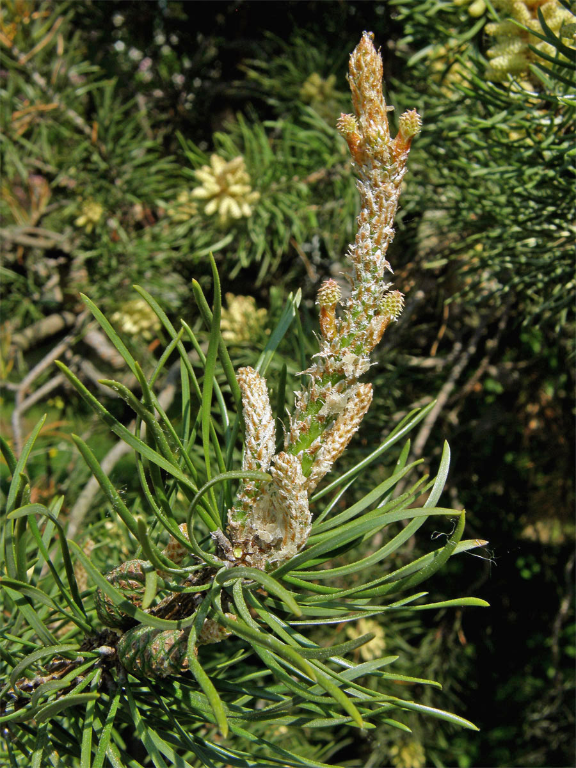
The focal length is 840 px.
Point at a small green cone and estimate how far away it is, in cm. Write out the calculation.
Location: (153, 651)
Edge pixels: (116, 650), (185, 651)
Apparent span = sqrt((185 - 116)^2 + (651 - 650)^2) = 69 px
Actual span: about 1.2 cm
Distance = focal length * actual span / apparent span = 840 * 1.2 / 69 = 14.6 cm
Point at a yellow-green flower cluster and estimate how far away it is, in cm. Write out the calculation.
Location: (226, 189)
Edge pixels: (210, 158), (240, 218)
Apparent span = sqrt((240 - 210)^2 + (218 - 158)^2) = 67 px
Actual span: about 2.1 cm
Distance = focal length * actual span / apparent span = 840 * 2.1 / 67 = 26.3 cm
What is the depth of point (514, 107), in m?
0.186
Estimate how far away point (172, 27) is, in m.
0.338
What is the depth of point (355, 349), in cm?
13.4
